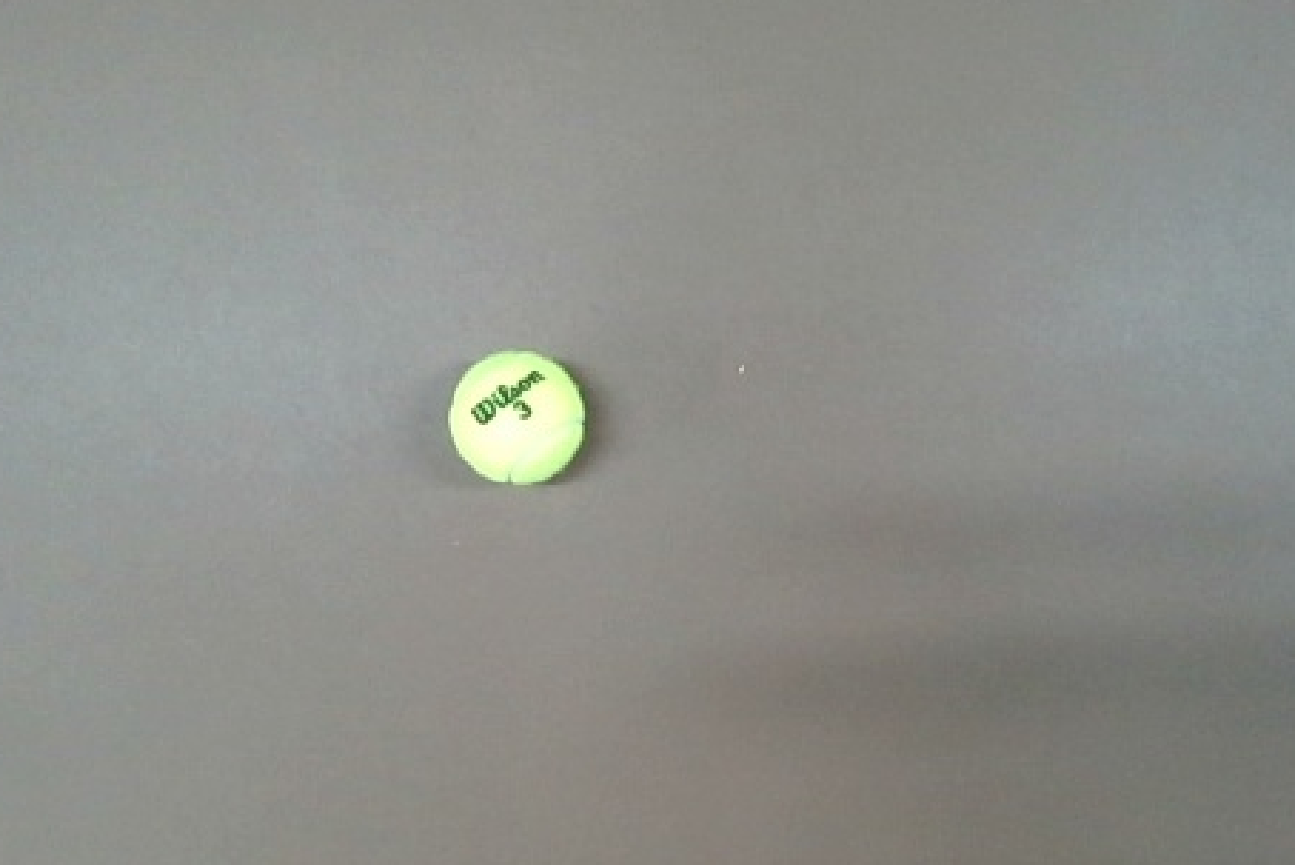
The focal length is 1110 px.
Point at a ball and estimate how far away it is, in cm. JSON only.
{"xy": [517, 406], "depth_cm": 54.7}
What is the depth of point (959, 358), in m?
0.607
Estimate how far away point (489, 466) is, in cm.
56.1
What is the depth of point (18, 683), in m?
0.620
